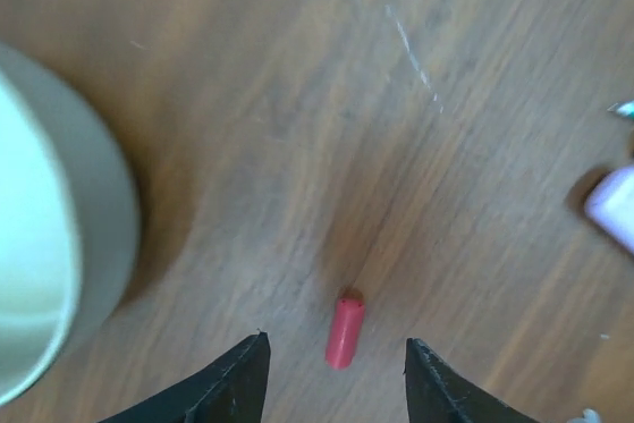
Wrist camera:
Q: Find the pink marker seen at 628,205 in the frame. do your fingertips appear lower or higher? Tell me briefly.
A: In the frame, the fingertips appear lower than the pink marker seen at 628,205.
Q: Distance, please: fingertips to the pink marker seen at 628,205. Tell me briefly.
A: The distance from the fingertips to the pink marker seen at 628,205 is 12.2 cm.
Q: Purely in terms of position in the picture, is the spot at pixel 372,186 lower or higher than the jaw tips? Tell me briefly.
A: In the picture, the spot at pixel 372,186 appears higher than the jaw tips.
